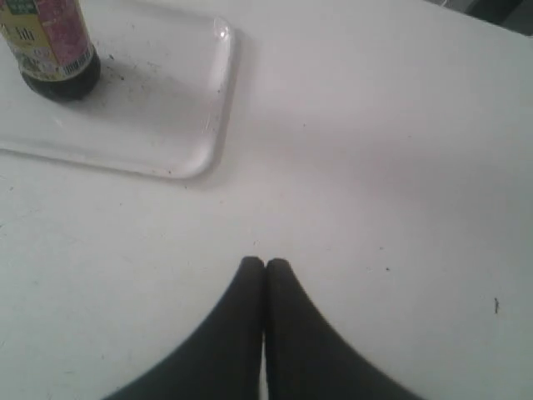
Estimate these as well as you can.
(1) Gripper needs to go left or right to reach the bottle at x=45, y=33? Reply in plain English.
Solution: Compared with the jaws, the bottle at x=45, y=33 is off to the left.
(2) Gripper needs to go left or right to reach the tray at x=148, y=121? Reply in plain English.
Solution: Compared with the jaws, the tray at x=148, y=121 is off to the left.
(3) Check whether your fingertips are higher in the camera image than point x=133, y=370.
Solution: Yes.
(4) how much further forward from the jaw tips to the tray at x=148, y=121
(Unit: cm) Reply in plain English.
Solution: Moving straight along its axis, the tool tip reaches the level of the tray at x=148, y=121 after 28.4 cm.
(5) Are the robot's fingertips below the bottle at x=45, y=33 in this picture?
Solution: Yes.
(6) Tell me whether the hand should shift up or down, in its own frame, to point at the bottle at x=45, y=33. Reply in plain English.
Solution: In the gripper's frame, pointing straight at the bottle at x=45, y=33 requires the gripper to move up.
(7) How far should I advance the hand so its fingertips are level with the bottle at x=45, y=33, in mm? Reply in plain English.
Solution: Only counting the approach direction, the bottle at x=45, y=33 is forward of the fingertip plane by 220 mm.
